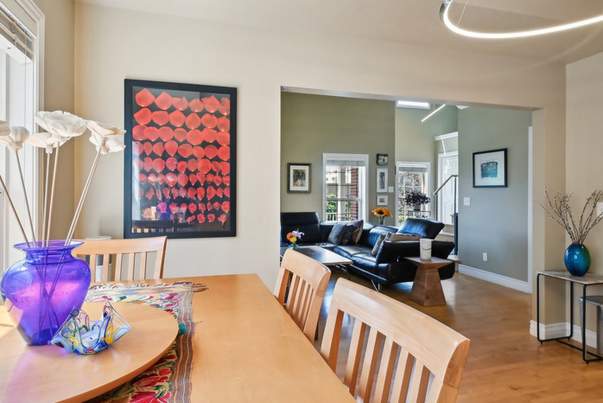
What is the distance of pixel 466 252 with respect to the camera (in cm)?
586

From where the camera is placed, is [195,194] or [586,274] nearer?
[195,194]

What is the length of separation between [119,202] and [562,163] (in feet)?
11.9

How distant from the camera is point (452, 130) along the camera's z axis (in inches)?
370

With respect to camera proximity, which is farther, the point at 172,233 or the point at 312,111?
the point at 312,111

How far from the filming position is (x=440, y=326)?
0.70m

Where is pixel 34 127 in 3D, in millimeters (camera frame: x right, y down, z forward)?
(-1245, -346, 1685)

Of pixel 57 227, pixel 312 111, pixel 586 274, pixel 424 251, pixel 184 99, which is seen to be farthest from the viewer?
pixel 312 111

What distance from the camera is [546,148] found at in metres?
3.33

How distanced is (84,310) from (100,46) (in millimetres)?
1802

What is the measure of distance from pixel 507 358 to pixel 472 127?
3755mm

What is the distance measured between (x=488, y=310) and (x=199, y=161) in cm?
342

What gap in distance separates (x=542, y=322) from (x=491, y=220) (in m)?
2.23

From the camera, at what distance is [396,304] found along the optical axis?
2.71ft

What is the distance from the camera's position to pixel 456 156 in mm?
9055

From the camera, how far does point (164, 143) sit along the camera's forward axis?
7.73 ft

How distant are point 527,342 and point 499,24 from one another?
253cm

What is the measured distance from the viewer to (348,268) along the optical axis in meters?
5.73

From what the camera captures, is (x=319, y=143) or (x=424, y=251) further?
(x=319, y=143)

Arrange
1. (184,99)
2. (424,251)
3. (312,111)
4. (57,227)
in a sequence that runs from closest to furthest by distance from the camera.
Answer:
1. (57,227)
2. (184,99)
3. (424,251)
4. (312,111)

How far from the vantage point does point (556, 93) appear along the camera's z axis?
3.34 metres

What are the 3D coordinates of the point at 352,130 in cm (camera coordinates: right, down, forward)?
(103, -147, 758)

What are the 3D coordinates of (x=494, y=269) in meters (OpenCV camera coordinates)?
(2.66, 0.92, 5.31)
